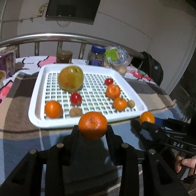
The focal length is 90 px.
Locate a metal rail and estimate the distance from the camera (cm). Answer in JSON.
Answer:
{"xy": [48, 37], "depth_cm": 37.8}

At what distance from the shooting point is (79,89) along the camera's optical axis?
0.272 metres

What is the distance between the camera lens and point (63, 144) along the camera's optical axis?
70 mm

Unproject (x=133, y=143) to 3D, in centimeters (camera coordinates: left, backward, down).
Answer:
(-8.9, -19.8, 11.0)

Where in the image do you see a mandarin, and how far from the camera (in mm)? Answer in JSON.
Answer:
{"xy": [93, 126], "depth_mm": 103}

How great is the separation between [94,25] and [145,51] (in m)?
1.347

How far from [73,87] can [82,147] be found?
0.146 m

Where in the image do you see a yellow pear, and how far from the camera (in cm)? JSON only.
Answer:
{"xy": [70, 78], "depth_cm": 21.2}

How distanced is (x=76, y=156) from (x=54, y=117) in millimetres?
85

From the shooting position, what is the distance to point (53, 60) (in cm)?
41.1

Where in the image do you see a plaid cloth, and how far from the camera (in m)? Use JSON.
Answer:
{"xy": [18, 135], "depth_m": 0.121}

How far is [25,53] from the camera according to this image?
3.436 ft

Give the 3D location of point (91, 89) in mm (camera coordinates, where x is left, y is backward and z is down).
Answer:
(20, -289, -27)

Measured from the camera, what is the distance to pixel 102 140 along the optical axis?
18.3cm

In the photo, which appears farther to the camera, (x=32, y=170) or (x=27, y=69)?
(x=27, y=69)

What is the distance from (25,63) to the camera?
32.8 centimetres

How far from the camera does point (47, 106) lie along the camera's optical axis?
0.155 metres

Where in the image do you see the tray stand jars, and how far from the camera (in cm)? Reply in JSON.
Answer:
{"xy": [64, 56], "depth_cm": 33.8}

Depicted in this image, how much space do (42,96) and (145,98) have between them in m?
0.397

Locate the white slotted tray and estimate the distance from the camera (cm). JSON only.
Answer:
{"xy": [63, 122], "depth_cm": 14.8}

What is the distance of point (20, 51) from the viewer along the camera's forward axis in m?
0.979

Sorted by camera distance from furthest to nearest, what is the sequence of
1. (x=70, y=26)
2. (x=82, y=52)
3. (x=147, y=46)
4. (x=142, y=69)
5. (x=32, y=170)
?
1. (x=147, y=46)
2. (x=70, y=26)
3. (x=142, y=69)
4. (x=82, y=52)
5. (x=32, y=170)

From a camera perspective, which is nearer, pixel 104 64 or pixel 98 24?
pixel 104 64
